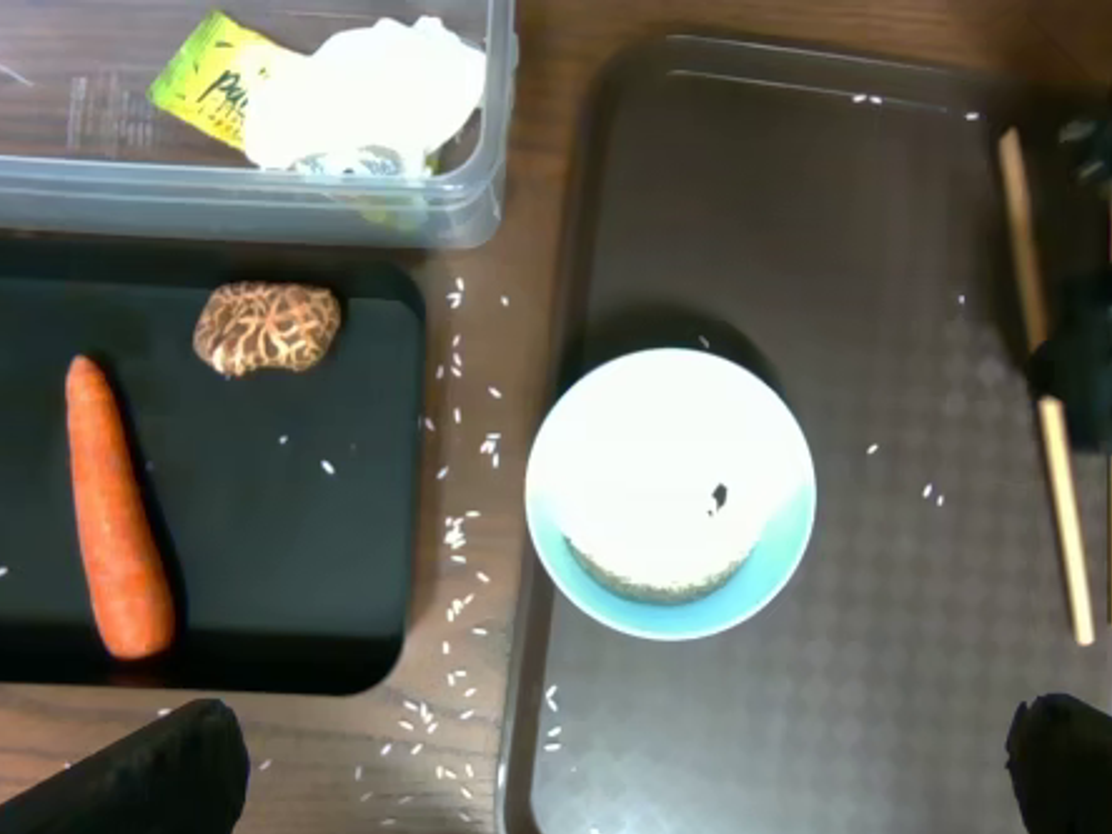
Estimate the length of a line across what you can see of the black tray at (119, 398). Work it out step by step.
True span ≈ 19.6 cm
Endpoints: (109, 682), (125, 244)
Apparent span = sqrt((125 - 109)^2 + (682 - 244)^2) = 438 px
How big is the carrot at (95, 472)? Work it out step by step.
True span ≈ 13.0 cm
Endpoints: (68, 372), (146, 655)
Apparent span = sqrt((146 - 68)^2 + (655 - 372)^2) = 294 px
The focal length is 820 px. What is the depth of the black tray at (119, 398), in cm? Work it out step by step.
Distance = focal length * true span / apparent span = 820 * 19.6 / 438 = 36.7 cm
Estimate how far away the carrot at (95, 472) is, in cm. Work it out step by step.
Distance = focal length * true span / apparent span = 820 * 13.0 / 294 = 36.3 cm
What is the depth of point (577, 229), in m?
0.39
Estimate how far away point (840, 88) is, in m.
0.40
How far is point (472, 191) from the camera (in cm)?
30.4
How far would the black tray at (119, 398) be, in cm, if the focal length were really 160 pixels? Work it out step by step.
Distance = focal length * true span / apparent span = 160 * 19.6 / 438 = 7.2 cm
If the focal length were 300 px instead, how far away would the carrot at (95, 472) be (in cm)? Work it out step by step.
Distance = focal length * true span / apparent span = 300 * 13.0 / 294 = 13.3 cm
